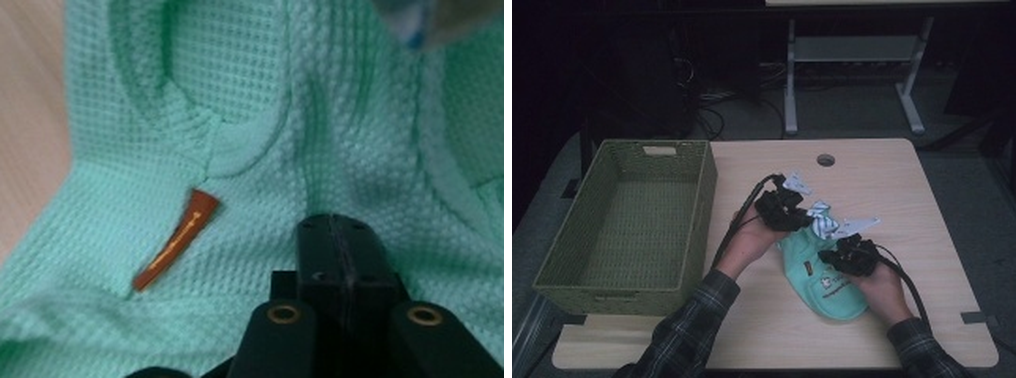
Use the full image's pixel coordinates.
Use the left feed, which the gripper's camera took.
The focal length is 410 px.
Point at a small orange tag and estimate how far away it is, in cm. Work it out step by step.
Location: (174, 239)
Edge pixels: (146, 288), (209, 194)
Size in the image = √((209 - 146)² + (288 - 194)²) = 113 px
Real size ≈ 2.6 cm
Depth = focal length · real size / size in the image = 410 · 2.6 / 113 = 9.4 cm
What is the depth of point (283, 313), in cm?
6.9
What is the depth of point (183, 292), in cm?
9.4
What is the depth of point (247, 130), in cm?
10.2
